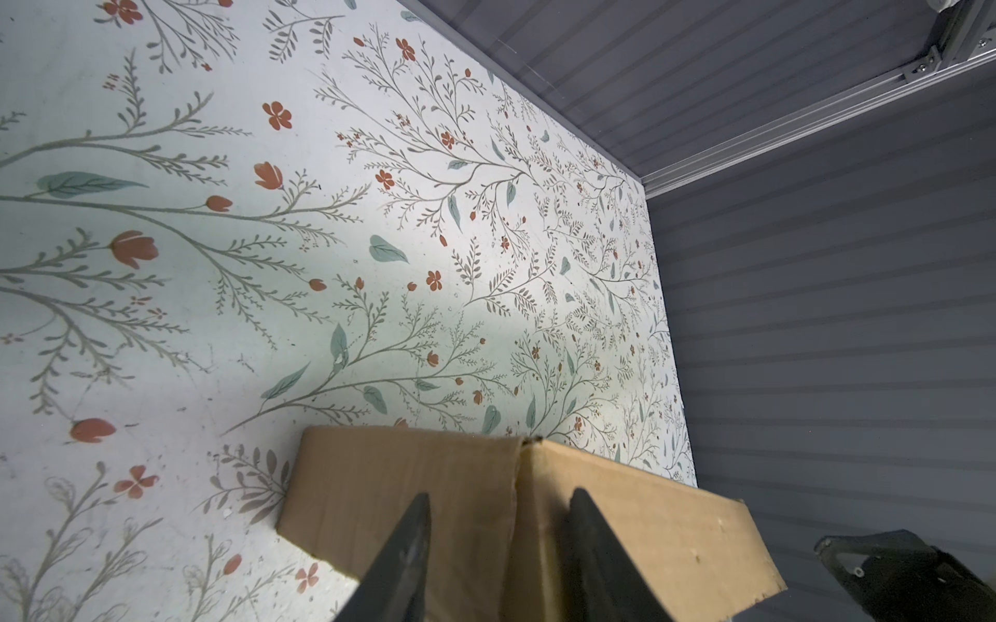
Which gripper-frame move puts the fingers right at the cardboard at (499, 486)? 0.1 centimeters to the right / 0.4 centimeters up / 0.4 centimeters forward.
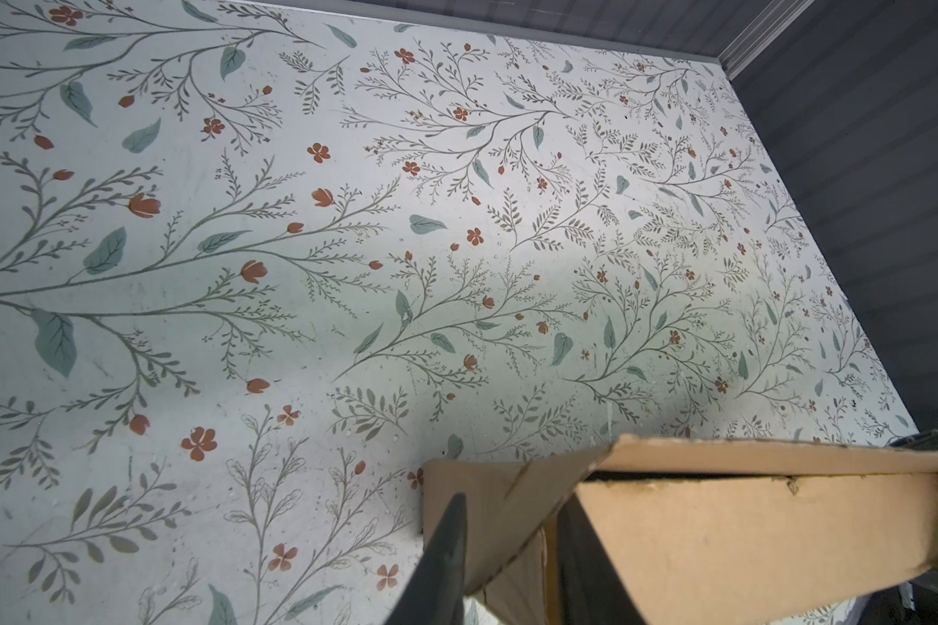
Which gripper-frame move puts the fingers right at the box at (809, 525)? 12.9 centimeters to the right / 6.0 centimeters down / 3.6 centimeters forward.
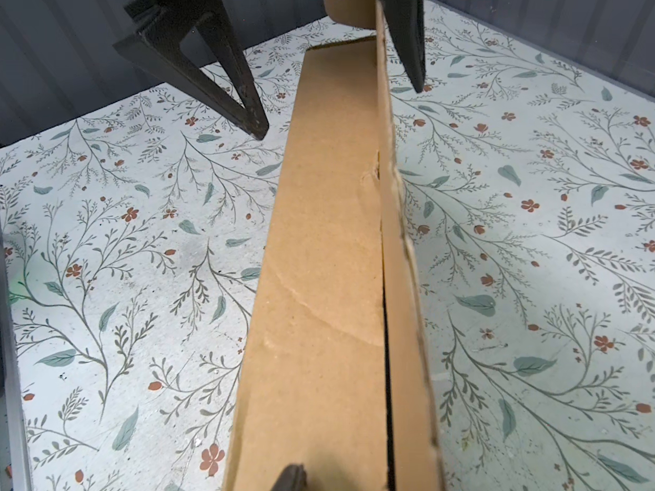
Which gripper-frame move puts the fingers right at the box at (335, 355)? 0.6 centimeters to the left / 1.6 centimeters up / 3.1 centimeters forward.
